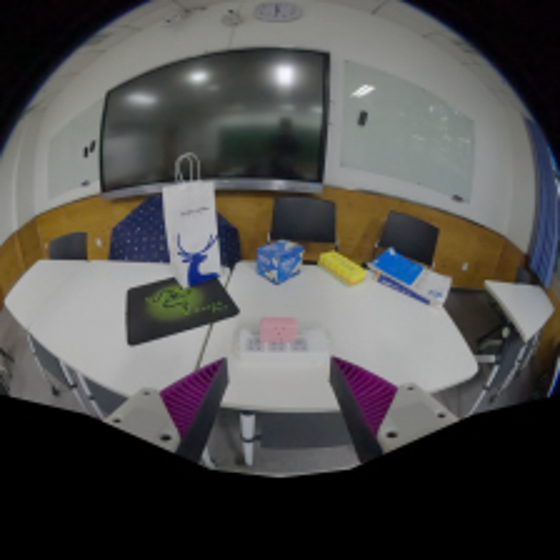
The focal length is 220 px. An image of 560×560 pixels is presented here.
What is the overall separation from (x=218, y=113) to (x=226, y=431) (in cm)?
187.9

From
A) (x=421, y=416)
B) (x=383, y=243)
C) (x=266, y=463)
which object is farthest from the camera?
(x=383, y=243)

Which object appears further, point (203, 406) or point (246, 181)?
point (246, 181)

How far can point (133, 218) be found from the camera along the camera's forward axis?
3.450 feet

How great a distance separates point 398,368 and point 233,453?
88.0 cm

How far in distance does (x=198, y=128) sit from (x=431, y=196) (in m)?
1.98

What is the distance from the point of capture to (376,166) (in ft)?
4.67

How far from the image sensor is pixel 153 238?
100.8 cm

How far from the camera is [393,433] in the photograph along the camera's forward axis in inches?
2.49

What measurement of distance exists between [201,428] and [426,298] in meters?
0.72

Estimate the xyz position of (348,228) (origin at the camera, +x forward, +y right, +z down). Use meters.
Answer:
(1.710, 0.562, -0.415)

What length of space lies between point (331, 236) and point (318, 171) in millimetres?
463

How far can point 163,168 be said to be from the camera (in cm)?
129.0

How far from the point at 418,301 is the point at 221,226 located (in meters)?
1.14

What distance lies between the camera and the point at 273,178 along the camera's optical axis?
1.39 m

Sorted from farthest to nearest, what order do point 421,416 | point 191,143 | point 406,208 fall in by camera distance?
point 406,208, point 191,143, point 421,416

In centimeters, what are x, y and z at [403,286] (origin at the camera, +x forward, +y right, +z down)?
(64.6, 41.0, 2.4)

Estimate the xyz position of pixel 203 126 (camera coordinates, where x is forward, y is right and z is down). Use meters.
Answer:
(1.141, -0.519, -1.036)

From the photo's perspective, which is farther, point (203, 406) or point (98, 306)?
point (98, 306)

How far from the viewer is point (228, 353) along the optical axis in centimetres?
42.5

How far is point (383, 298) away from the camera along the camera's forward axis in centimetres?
62.1

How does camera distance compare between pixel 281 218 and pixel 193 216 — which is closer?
pixel 193 216

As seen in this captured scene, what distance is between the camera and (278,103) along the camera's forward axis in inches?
42.44
